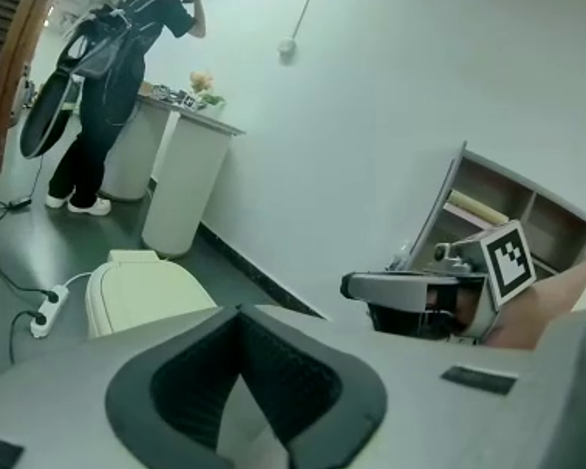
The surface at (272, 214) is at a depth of 1311 mm.
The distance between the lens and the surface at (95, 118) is 769 mm.
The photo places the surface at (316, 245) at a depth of 1223 mm.
